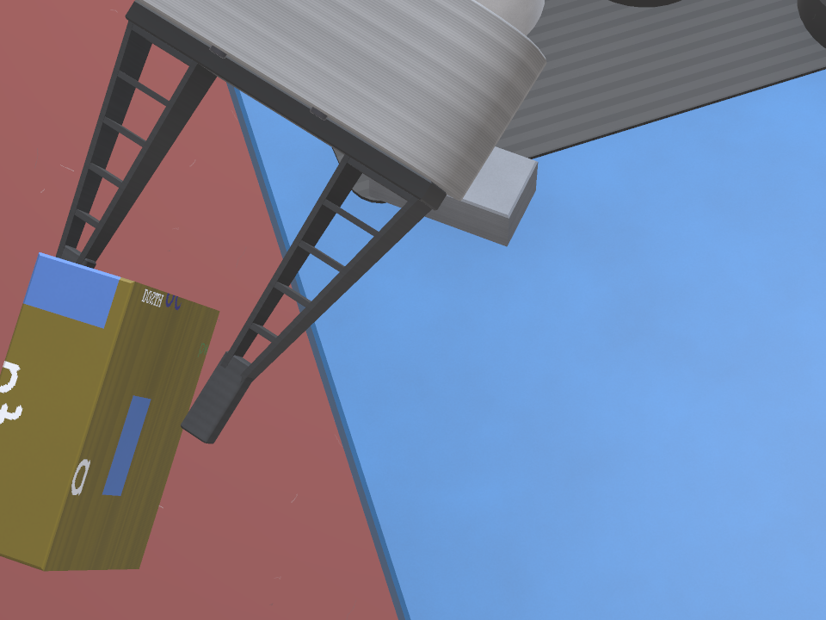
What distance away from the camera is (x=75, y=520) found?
597 mm

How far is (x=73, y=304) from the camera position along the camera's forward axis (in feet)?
1.940

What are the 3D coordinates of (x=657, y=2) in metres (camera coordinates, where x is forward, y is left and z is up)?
(1.121, -0.124, 0.156)

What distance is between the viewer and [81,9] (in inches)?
74.82

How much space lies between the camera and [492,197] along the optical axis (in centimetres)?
103.0

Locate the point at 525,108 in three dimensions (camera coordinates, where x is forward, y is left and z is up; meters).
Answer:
(1.090, -0.055, 0.099)

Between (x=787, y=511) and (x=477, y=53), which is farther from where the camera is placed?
(x=787, y=511)

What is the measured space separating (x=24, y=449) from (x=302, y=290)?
452 millimetres

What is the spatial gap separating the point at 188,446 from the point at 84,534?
106.9 centimetres

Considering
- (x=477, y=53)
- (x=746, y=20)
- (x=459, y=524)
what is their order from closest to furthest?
1. (x=477, y=53)
2. (x=459, y=524)
3. (x=746, y=20)

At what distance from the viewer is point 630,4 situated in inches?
44.23

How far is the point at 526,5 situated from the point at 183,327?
1.631ft

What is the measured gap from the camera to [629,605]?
0.950 metres

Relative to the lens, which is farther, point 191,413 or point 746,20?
point 746,20

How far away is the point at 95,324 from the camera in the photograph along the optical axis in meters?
0.589

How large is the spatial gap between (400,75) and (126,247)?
1203mm

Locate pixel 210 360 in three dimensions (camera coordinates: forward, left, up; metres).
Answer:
(1.713, 0.157, -0.039)

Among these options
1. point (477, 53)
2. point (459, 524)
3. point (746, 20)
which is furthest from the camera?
point (746, 20)

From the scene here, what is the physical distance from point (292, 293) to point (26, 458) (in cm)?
8.5

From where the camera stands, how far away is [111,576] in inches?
63.59

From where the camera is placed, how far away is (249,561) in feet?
5.320

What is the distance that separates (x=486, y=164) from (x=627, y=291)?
0.089 m
